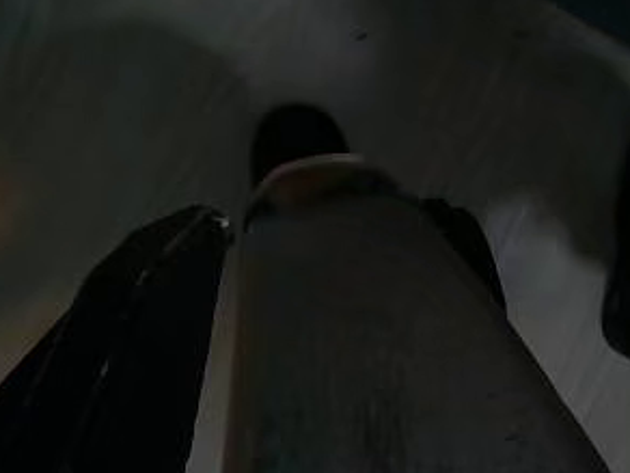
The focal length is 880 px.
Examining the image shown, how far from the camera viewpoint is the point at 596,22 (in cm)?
56.0

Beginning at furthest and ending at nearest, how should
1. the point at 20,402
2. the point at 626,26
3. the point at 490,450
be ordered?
the point at 626,26 → the point at 490,450 → the point at 20,402

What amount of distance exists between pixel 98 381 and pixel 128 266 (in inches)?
0.60

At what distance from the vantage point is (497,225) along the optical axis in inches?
23.44

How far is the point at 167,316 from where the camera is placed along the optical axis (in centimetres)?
9.4

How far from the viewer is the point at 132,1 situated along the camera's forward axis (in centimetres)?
57.4

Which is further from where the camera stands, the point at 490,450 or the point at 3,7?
the point at 3,7

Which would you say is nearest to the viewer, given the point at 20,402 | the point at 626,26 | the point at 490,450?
the point at 20,402

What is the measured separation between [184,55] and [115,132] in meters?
0.067

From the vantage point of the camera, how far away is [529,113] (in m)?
0.584

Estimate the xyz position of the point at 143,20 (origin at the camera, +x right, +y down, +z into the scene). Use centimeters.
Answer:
(-11.0, -14.0, 57.5)

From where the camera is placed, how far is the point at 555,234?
1.959ft

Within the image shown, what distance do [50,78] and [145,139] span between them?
0.070 metres

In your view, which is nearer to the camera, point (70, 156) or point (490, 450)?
point (490, 450)

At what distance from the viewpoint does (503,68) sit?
1.902 feet

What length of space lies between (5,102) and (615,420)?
1.515 feet

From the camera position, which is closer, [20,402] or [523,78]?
[20,402]

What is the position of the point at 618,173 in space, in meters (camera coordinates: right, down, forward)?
(0.210, -0.043, 0.592)

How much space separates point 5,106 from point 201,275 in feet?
1.698

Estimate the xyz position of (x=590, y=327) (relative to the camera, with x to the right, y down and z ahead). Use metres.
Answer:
(0.192, 0.064, 0.607)

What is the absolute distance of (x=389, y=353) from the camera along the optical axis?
0.160 metres

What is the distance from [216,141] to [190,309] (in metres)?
0.492

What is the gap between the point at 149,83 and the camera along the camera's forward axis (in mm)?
581
